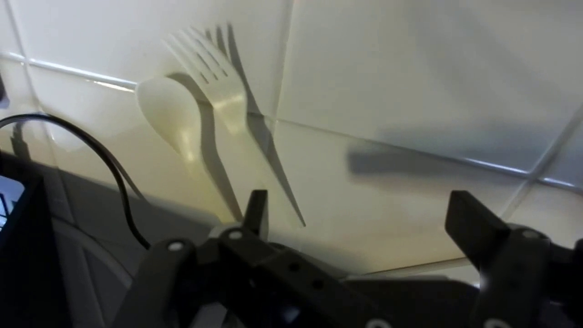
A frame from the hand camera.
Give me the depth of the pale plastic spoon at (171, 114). roughly 19.9 centimeters
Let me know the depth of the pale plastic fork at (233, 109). roughly 19.8 centimeters
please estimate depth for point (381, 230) roughly 23.3 centimeters
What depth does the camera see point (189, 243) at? roughly 11.0 centimeters
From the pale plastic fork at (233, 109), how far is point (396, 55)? roughly 9.5 centimeters
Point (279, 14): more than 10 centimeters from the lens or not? yes
